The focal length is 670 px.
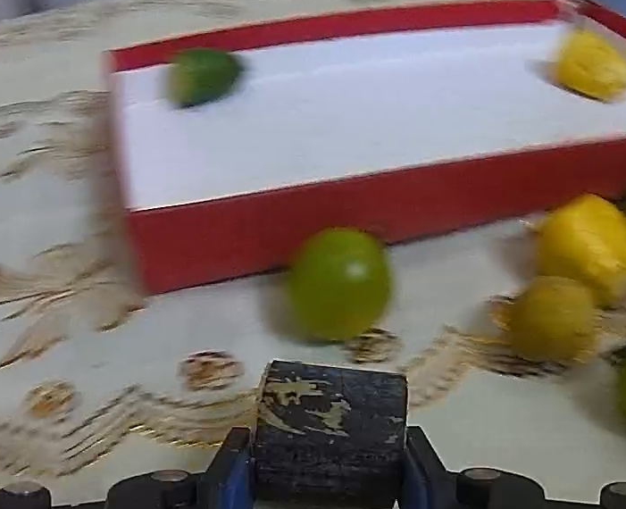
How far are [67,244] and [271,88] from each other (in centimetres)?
15.7

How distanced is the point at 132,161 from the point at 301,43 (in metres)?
0.13

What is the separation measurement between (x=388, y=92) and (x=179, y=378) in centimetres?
21.9

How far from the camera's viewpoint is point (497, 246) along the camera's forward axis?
25.2 centimetres

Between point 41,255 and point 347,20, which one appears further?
point 347,20

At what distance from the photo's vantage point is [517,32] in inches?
16.43

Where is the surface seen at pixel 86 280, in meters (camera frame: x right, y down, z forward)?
(-0.086, 0.009, 0.244)

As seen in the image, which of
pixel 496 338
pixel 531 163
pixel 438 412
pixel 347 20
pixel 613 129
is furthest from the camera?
pixel 347 20

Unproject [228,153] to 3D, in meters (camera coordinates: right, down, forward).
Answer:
(-0.040, -0.048, 0.311)

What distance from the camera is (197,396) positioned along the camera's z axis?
198 millimetres

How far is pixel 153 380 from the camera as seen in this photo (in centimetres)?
20.4

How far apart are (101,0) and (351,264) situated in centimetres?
46.5

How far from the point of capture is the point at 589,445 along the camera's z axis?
0.18 metres

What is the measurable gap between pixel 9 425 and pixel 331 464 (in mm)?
116

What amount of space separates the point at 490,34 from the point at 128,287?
0.976ft

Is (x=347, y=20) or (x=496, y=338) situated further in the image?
(x=347, y=20)

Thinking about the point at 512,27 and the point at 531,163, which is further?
the point at 512,27

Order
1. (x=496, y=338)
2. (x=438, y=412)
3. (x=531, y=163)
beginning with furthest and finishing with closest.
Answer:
(x=531, y=163) > (x=496, y=338) > (x=438, y=412)

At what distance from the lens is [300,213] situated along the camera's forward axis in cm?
22.5

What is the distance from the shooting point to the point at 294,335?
219mm

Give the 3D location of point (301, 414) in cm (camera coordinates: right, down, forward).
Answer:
(-0.2, 3.3, 13.4)

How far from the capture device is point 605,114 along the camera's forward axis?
34.1 centimetres

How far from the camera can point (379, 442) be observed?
131 mm
